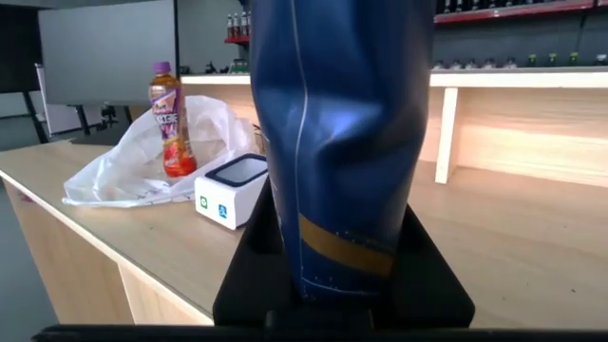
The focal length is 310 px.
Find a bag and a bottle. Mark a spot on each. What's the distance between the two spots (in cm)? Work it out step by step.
Bag: at (123, 180), depth ≈ 57.5 cm
Bottle: at (165, 94), depth ≈ 56.9 cm
Gap across the image ≈ 17.8 cm
Depth gap = 57.5 - 56.9 = 0.6 cm
Distance = √(gap across the image² + depth gap²) = √(17.8² + 0.6²) = 17.8 cm
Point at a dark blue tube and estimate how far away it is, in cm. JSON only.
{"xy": [340, 51], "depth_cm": 4.5}
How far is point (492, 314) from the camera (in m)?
0.27
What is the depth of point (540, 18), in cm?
136.5
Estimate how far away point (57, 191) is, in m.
0.61
